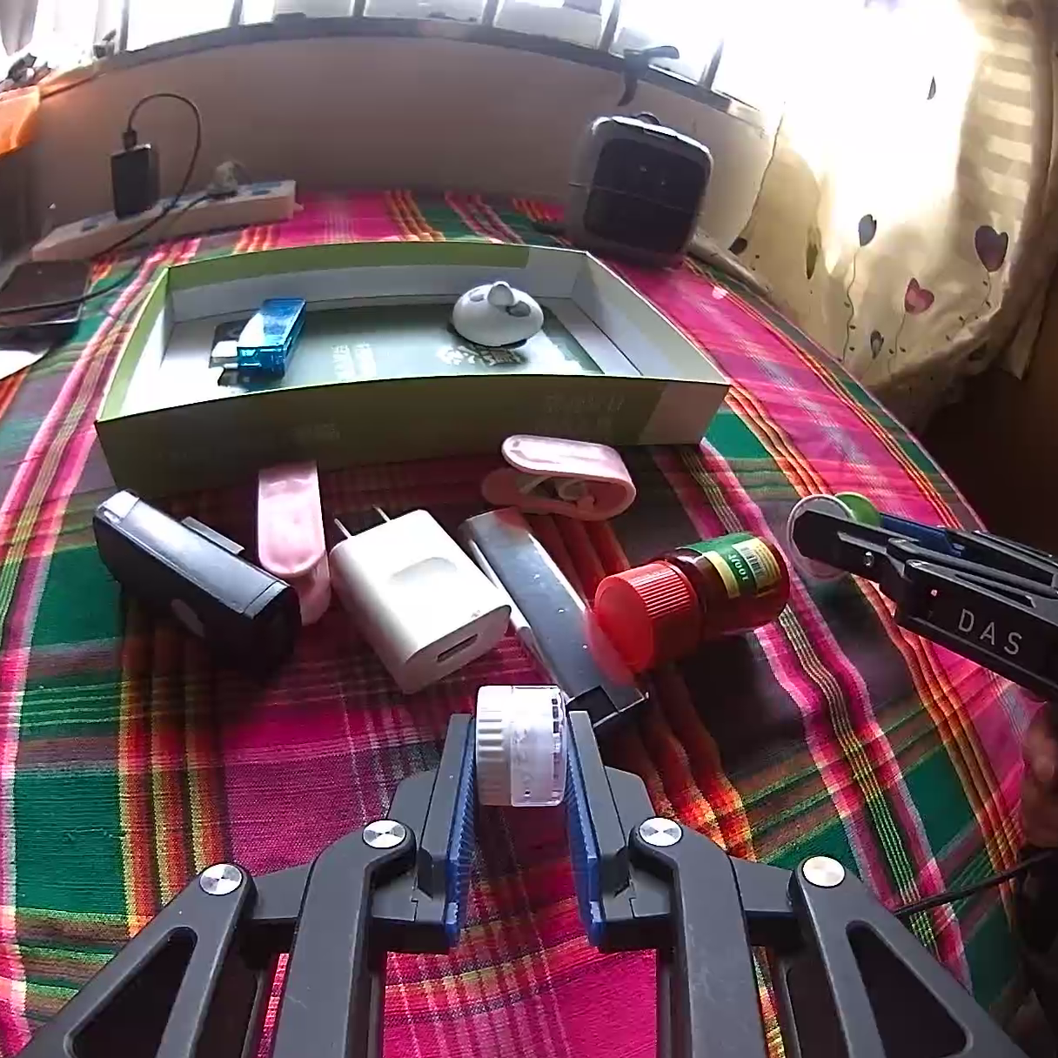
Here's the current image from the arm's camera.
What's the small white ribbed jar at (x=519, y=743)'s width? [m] 0.019m
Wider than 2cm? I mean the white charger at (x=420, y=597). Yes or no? yes
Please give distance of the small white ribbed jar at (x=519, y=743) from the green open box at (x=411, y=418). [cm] 11.3cm
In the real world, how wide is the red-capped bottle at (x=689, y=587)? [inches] 1.0in
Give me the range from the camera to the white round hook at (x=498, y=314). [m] 0.231m
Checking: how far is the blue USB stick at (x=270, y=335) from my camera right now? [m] 0.190m
